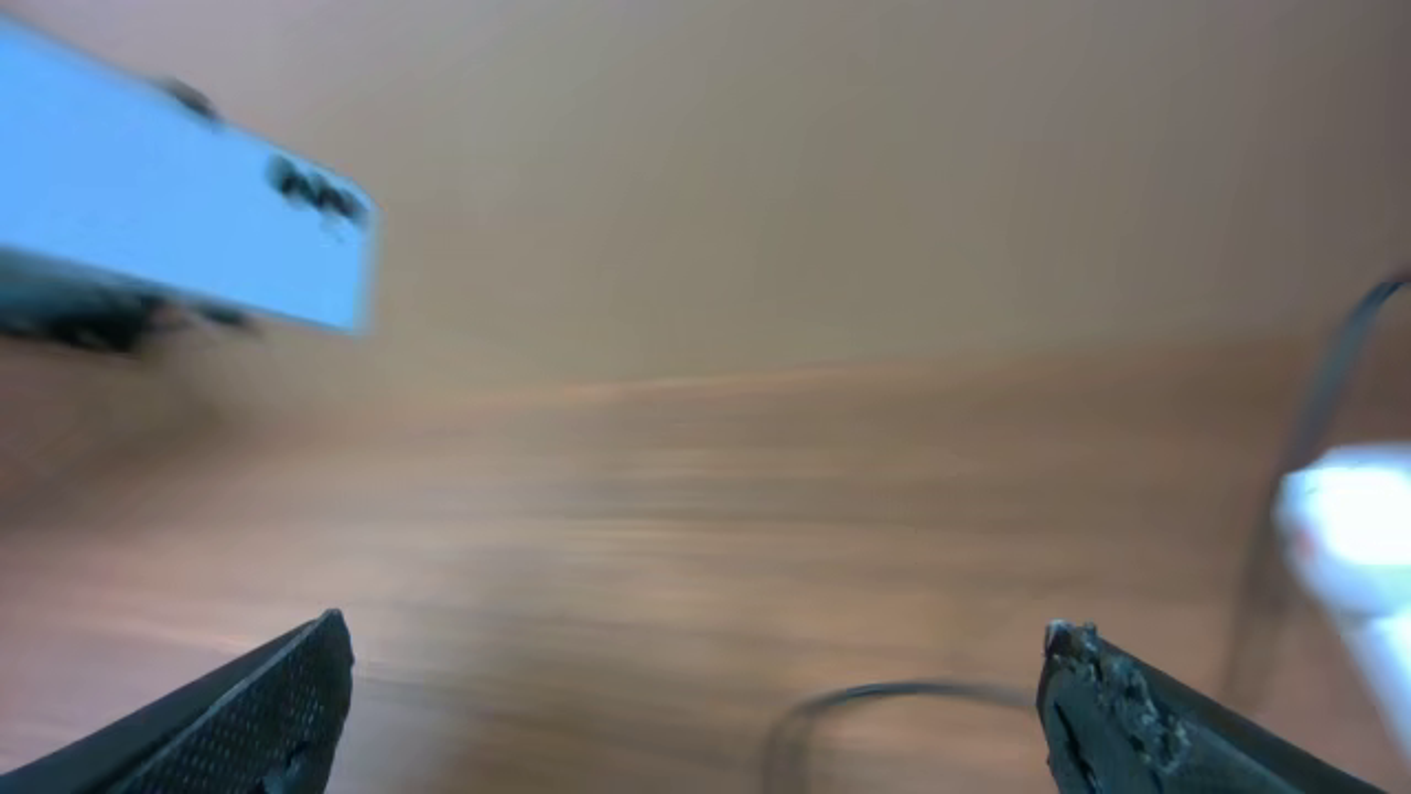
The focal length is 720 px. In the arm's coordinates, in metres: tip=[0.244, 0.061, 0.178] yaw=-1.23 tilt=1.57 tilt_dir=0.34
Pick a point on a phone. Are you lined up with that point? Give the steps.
Phone: at (155, 199)
Going straight down, the gripper lands: below the picture
Error right in the picture ≈ -0.174 m
Error up in the picture ≈ 0.177 m
Picture right, in the arm's axes = (cos(yaw), sin(yaw)) = (cos(-1.23), sin(-1.23)) = (0.334, -0.942)
Picture up, in the arm's axes = (-sin(yaw), cos(yaw)) = (0.942, 0.334)
Move = error right * picture right + error up * picture up = -0.174 * (0.334, -0.942) + 0.177 * (0.942, 0.334) = (0.109, 0.223) m
Target = tip + move = (0.244, 0.061) + (0.109, 0.223) = (0.353, 0.284) m
Length of the move = sqrt(0.109^2 + 0.223^2) = 0.248 m
Lined up (within 0.02 m)? 0.248 >= 0.02, so no
